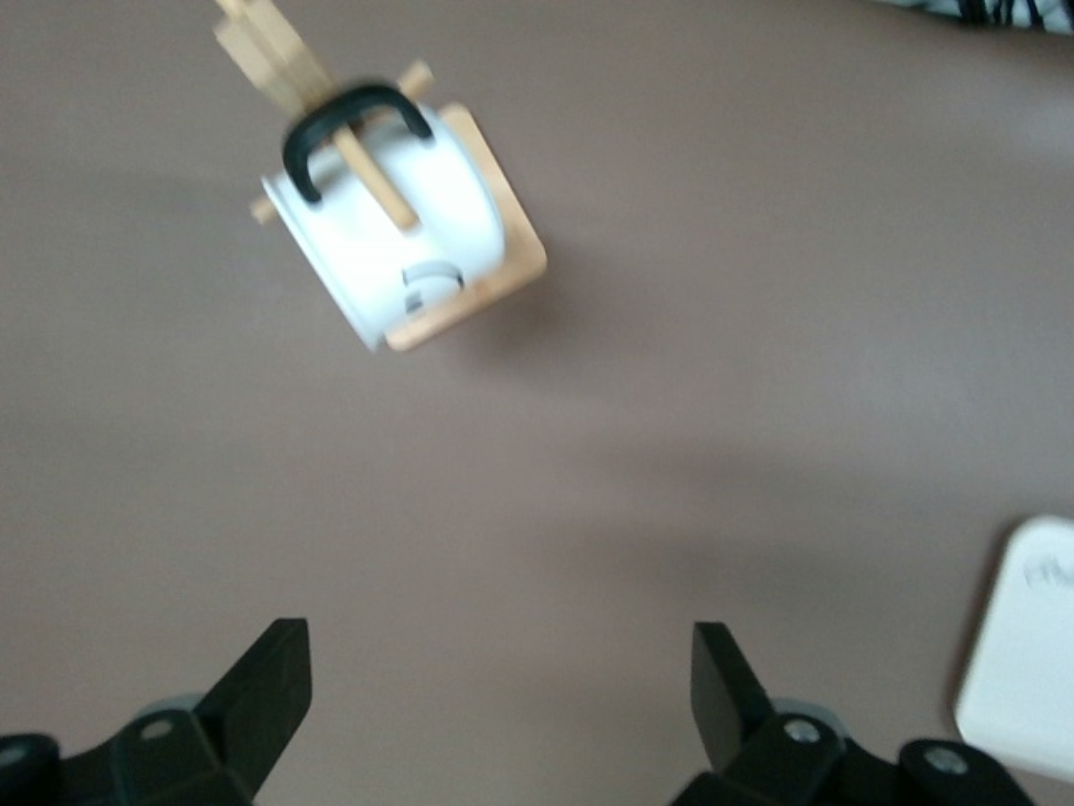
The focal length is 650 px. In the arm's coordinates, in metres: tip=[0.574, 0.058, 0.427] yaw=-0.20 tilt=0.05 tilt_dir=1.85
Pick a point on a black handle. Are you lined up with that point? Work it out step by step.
Black handle: pixel (338, 113)
Spot straight below the gripper: (543, 458)
Gap right in the picture ≈ -0.071 m
Gap up in the picture ≈ 0.178 m
Picture right, in the arm's axes = (cos(yaw), sin(yaw)) = (cos(-0.20), sin(-0.20)) = (0.980, -0.199)
Picture up, in the arm's axes = (-sin(yaw), cos(yaw)) = (0.199, 0.980)
Move = gap right × picture right + gap up × picture up = -0.071 × (0.980, -0.199) + 0.178 × (0.199, 0.980) = (-0.034, 0.189) m
New position = tip + move = (0.574, 0.058) + (-0.034, 0.189) = (0.540, 0.247) m
Length of the move = √((-0.034)² + 0.189²) = 0.192 m
Lined up (within 0.02 m)? 0.192 ≥ 0.02, so no
